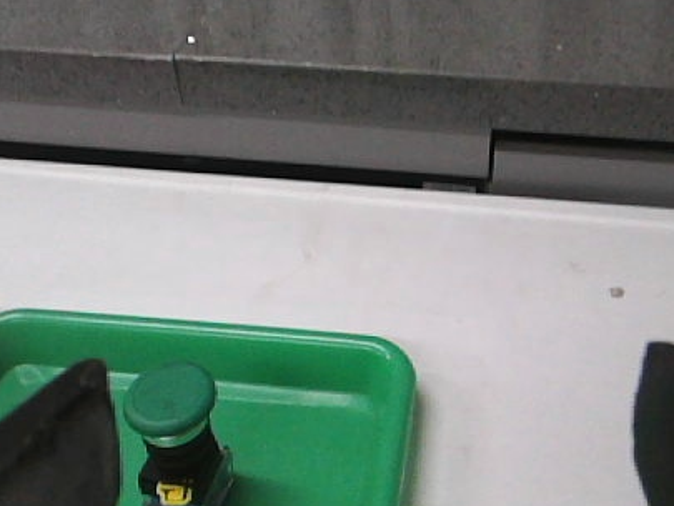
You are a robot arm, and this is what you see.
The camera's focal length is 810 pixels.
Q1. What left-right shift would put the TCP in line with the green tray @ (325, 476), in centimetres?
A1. From here, 2.4 centimetres to the left.

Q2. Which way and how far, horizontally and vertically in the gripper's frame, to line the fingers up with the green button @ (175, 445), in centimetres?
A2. It's 8.5 centimetres to the left and 15.5 centimetres down in the gripper's frame.

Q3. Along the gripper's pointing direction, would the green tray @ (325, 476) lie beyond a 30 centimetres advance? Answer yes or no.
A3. no

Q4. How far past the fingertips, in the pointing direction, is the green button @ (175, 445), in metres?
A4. Close to 0.193 metres.

